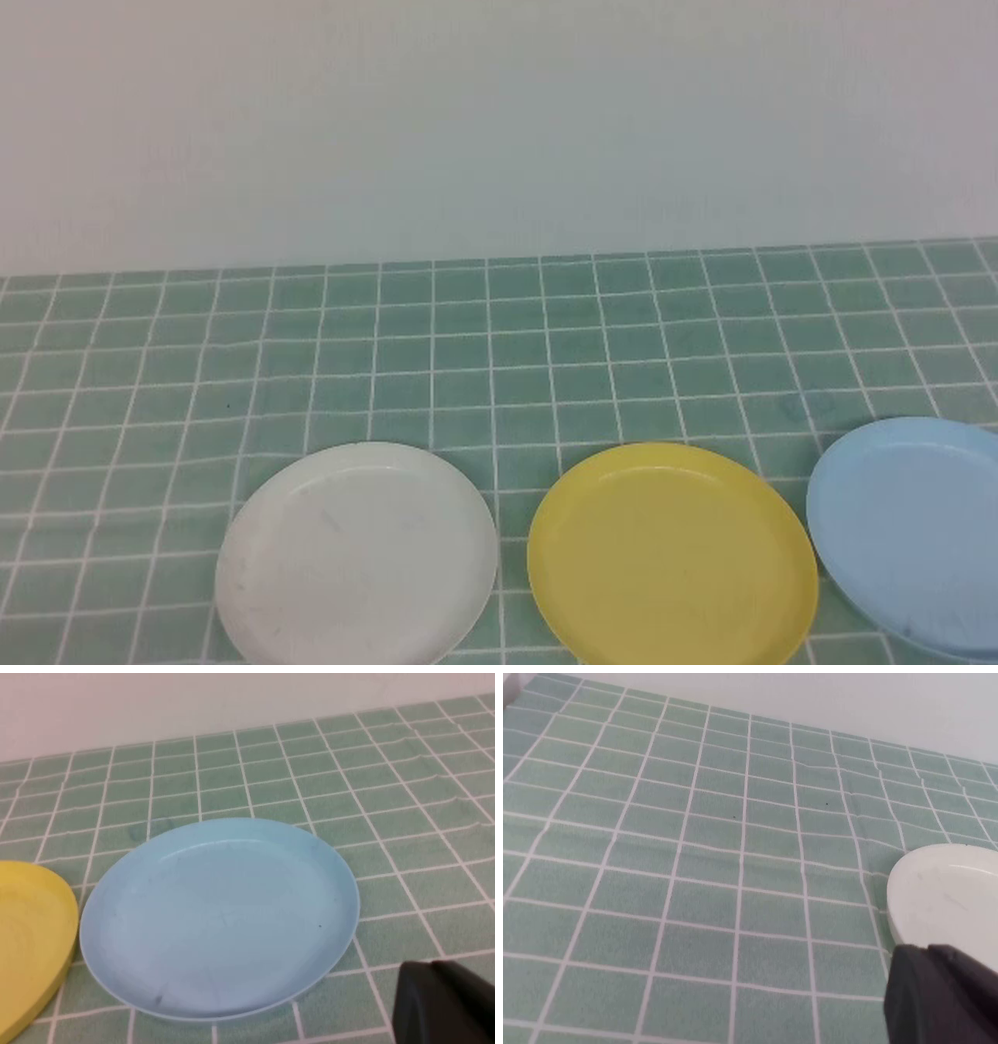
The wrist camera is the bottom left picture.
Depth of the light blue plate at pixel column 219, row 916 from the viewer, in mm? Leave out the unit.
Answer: 335
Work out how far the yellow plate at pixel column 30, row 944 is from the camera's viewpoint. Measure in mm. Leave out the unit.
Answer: 331
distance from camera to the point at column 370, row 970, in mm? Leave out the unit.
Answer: 294
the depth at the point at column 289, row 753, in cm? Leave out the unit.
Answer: 49.2
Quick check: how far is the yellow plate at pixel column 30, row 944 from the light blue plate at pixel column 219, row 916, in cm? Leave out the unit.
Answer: 13.4
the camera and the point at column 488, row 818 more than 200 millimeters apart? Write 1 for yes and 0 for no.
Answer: 1
